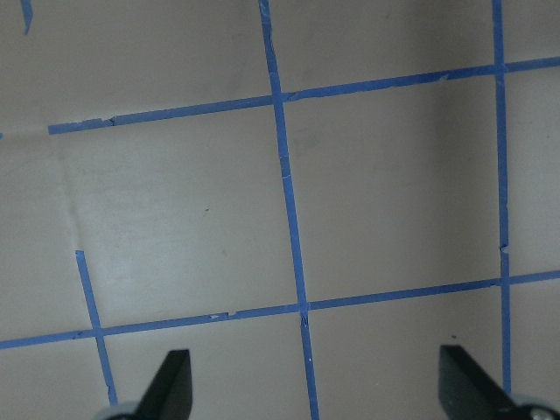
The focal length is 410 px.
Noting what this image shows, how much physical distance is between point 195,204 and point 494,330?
386mm

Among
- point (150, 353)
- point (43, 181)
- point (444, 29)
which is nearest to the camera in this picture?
point (444, 29)

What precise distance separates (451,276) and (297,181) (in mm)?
213

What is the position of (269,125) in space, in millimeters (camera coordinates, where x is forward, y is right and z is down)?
(441, -14, -92)

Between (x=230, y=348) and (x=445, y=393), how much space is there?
38.7cm

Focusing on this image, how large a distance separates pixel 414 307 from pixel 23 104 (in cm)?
49.4

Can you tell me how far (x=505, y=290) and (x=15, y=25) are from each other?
0.615m

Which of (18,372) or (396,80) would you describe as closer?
(396,80)

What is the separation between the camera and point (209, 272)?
0.474m

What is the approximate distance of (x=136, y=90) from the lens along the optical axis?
0.433 m

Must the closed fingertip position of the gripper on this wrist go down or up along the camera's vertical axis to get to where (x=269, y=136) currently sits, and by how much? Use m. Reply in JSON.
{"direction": "up", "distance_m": 0.138}

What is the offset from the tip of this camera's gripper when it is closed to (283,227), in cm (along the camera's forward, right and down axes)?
(30.4, -1.0, -3.7)

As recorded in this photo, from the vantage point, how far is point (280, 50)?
0.426 metres

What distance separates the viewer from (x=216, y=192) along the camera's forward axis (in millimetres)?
455

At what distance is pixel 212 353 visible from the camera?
494 mm

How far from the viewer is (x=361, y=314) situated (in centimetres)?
48.5

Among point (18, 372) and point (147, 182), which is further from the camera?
point (18, 372)

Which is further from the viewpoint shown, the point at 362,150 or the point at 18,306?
the point at 18,306

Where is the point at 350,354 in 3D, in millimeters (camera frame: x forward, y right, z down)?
(495, 83, 176)

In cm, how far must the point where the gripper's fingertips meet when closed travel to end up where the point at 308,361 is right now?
36.1

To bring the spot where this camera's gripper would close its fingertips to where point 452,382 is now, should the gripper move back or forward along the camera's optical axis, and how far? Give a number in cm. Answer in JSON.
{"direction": "back", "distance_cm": 2.7}

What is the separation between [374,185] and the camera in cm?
45.5

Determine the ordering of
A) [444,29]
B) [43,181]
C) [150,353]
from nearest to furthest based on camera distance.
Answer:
[444,29]
[43,181]
[150,353]

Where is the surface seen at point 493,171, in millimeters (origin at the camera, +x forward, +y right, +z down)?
(452, 235, -43)

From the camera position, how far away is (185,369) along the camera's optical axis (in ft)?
0.451

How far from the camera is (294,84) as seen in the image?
43.3cm

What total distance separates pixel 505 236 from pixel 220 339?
355 millimetres
